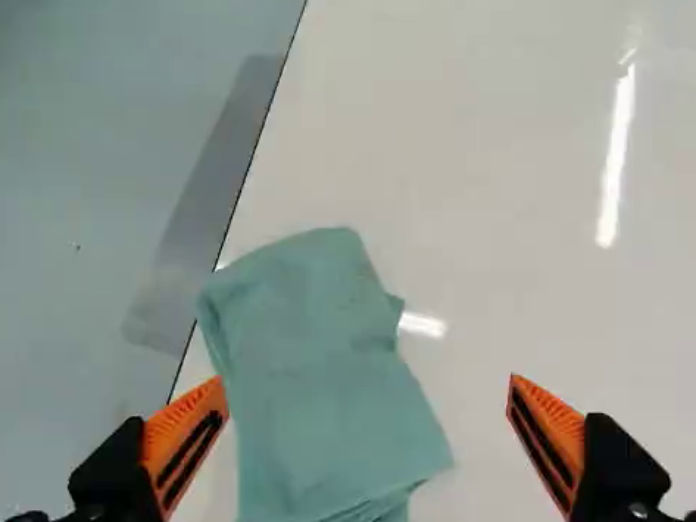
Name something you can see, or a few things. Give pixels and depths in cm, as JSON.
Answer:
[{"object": "towel", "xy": [321, 394], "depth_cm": 24.7}]

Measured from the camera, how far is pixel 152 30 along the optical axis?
4.900ft

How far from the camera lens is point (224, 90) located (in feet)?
4.493

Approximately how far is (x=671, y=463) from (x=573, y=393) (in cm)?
9.5

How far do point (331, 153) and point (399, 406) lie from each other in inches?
10.06

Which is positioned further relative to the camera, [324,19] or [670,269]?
[324,19]

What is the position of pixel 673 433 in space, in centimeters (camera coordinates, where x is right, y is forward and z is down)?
(27.3, 26.4, 14.3)

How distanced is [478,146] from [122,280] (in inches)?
45.12

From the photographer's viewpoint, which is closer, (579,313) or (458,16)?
(579,313)

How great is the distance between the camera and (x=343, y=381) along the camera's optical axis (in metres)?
0.249

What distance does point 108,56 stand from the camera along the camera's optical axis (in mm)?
1461

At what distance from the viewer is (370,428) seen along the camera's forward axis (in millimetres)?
243

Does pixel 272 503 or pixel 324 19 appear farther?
pixel 324 19

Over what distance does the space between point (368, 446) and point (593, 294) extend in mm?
244

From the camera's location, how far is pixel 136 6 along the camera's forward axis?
1546mm

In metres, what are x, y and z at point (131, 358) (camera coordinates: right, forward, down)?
(-0.643, 1.041, 0.291)

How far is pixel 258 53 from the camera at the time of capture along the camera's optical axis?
1.421 metres

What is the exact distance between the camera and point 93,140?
1.325 meters
